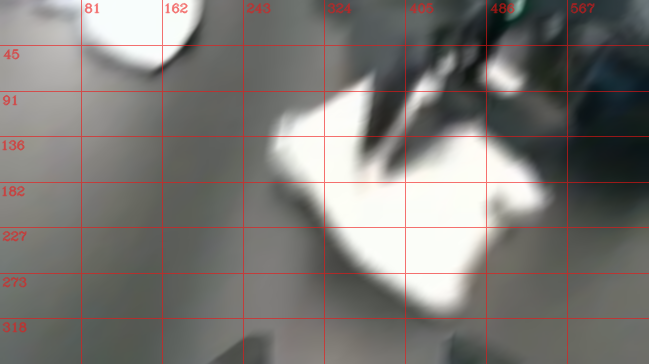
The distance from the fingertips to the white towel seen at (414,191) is 27 cm.
